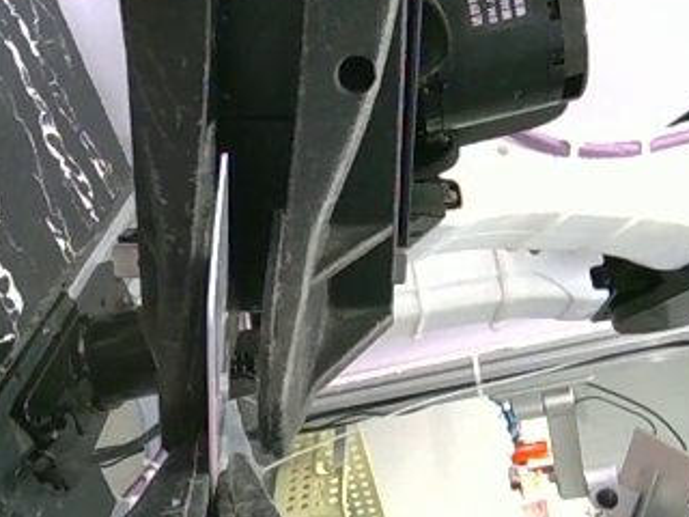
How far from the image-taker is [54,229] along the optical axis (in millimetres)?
578

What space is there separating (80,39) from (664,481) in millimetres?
705

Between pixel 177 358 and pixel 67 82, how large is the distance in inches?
22.48

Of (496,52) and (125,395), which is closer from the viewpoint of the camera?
(496,52)

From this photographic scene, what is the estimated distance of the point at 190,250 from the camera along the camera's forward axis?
160 millimetres

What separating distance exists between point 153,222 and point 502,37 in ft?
0.493

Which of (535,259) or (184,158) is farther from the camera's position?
(535,259)

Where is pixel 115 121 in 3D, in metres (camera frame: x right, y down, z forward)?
(-0.205, -0.122, 0.749)

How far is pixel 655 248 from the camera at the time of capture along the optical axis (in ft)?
1.471

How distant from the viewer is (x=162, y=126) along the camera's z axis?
175mm

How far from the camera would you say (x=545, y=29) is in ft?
0.910

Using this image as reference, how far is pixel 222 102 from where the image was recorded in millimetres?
192

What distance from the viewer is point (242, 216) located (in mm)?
201

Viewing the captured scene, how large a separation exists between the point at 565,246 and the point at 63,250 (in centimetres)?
33.6

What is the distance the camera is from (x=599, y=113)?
2.487 feet

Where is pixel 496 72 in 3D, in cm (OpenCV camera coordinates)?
(4.6, -5.7, 28.0)

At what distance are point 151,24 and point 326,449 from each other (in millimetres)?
765

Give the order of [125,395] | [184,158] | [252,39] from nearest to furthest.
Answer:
[184,158] → [252,39] → [125,395]

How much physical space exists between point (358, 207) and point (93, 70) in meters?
0.592

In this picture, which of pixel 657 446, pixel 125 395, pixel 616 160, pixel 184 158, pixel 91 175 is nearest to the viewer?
pixel 184 158

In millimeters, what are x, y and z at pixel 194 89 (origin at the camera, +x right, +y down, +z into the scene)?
(-32, -35, 179)

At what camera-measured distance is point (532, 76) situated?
0.925 ft

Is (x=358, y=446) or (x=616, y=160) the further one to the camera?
(x=358, y=446)
